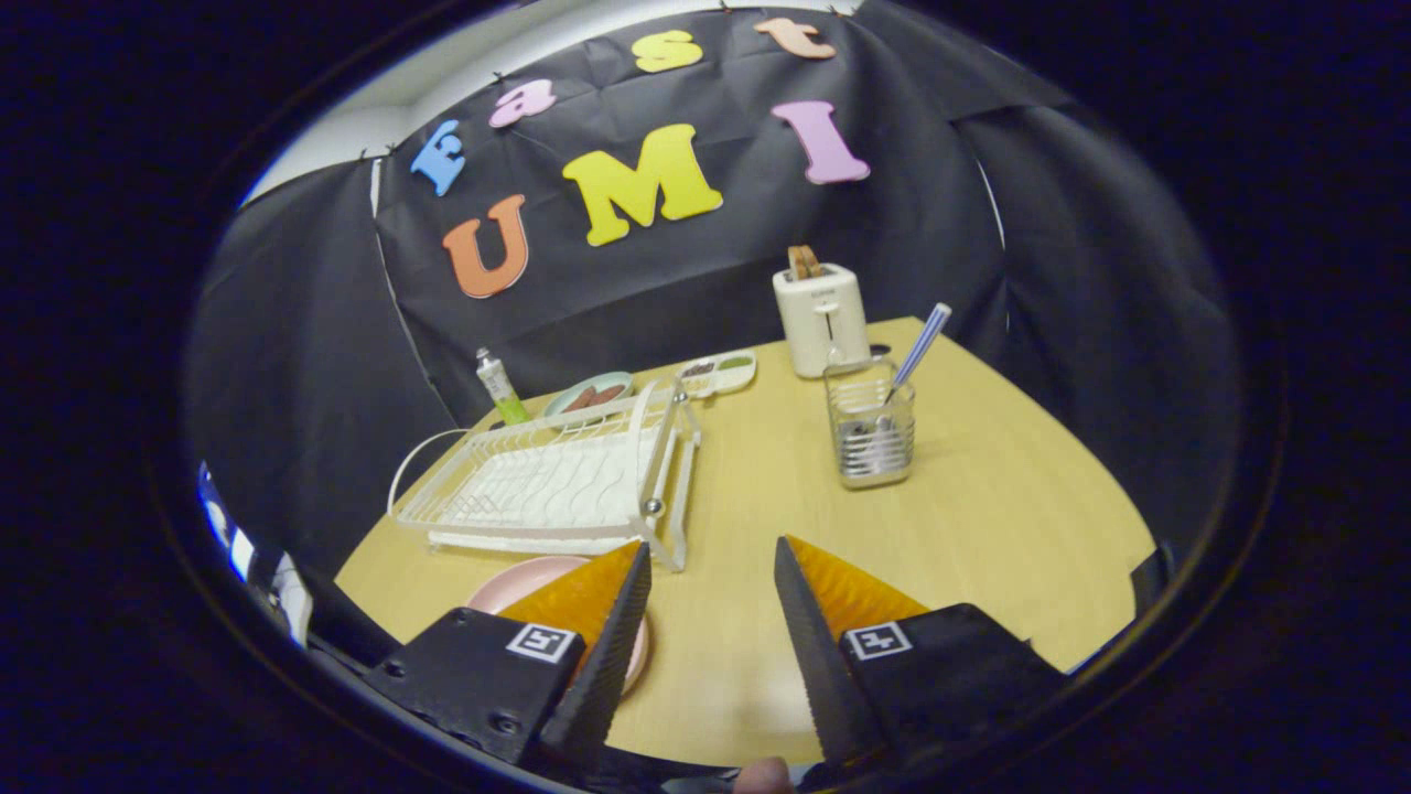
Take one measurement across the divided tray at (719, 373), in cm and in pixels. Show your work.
Real span ≈ 14.9 cm
Edge pixels: (683, 383), (757, 366)
Span in the image = sqrt((757 - 683)^2 + (383 - 366)^2) = 76 px
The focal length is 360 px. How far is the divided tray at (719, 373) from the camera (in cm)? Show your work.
Depth = focal length * real span / span in the image = 360 * 14.9 / 76 = 70.6 cm
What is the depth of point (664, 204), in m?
0.708
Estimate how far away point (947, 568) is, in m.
0.201
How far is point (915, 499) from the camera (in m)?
0.283
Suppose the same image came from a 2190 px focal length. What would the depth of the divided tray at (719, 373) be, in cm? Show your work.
Depth = focal length * real span / span in the image = 2190 * 14.9 / 76 = 429.4 cm
